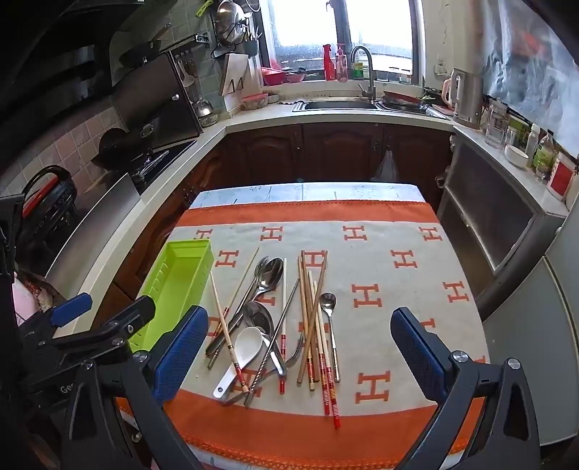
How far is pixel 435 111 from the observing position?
891 mm

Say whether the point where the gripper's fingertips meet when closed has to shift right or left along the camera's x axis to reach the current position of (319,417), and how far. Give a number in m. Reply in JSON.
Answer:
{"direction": "right", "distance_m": 0.025}

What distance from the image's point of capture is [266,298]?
1.212ft

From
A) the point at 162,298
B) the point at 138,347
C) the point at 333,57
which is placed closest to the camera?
the point at 138,347

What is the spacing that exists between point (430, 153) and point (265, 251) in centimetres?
94.4

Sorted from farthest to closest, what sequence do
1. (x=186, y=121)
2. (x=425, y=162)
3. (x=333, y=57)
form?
1. (x=333, y=57)
2. (x=425, y=162)
3. (x=186, y=121)

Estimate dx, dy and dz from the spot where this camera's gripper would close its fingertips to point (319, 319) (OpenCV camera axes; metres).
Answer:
(0.030, 0.073, 0.200)

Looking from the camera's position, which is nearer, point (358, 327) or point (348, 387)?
point (348, 387)

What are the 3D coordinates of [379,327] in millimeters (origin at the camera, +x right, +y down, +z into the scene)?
(122, 121, 310)

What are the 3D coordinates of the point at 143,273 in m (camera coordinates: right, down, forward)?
(-0.408, 0.069, 0.478)

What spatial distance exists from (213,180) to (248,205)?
406 mm

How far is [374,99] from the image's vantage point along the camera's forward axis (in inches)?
42.21

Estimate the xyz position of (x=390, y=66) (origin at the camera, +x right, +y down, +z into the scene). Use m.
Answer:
(0.600, -1.191, 1.008)

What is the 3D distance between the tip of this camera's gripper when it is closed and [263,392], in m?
0.216

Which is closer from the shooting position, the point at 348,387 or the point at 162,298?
the point at 348,387

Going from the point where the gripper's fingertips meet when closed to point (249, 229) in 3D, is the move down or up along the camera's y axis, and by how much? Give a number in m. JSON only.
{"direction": "up", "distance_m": 0.078}

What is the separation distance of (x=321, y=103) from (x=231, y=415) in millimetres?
1331

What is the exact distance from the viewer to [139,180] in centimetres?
54.8

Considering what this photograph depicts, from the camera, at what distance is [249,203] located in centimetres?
56.5

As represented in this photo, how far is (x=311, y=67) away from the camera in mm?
1106

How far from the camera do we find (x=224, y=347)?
0.312m

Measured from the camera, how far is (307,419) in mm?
228

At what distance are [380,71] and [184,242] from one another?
4.973 feet

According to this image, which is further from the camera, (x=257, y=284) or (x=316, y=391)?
(x=257, y=284)

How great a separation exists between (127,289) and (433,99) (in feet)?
5.123

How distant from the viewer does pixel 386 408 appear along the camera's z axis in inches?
8.73

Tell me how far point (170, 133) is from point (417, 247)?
1.078 meters
